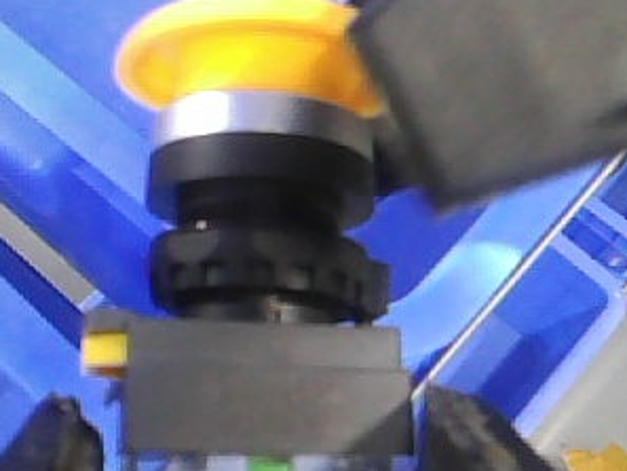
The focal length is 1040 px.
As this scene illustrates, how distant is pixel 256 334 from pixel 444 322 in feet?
0.456

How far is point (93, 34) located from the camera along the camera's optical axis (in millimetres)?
464

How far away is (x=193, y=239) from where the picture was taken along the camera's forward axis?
11.9 centimetres

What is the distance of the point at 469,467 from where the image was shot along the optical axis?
0.095 m

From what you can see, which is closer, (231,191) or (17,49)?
(231,191)

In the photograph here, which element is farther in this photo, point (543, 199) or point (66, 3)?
point (66, 3)

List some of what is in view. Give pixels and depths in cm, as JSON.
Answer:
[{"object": "yellow button", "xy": [250, 332], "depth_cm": 11.4}]

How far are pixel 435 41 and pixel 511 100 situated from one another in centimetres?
1.1

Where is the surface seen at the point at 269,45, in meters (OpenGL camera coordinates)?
(-0.005, 0.023, -0.124)

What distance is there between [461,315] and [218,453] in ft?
0.482

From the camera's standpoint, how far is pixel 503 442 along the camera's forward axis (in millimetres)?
100

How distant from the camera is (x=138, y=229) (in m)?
0.278

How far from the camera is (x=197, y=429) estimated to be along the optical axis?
11.0 centimetres

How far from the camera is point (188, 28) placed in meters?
0.124

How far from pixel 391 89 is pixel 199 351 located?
3.8 cm

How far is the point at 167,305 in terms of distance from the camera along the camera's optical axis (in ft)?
0.397

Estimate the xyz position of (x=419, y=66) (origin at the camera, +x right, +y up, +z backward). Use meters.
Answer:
(0.012, 0.019, -0.120)

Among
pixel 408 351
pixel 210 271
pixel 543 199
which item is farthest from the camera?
pixel 543 199
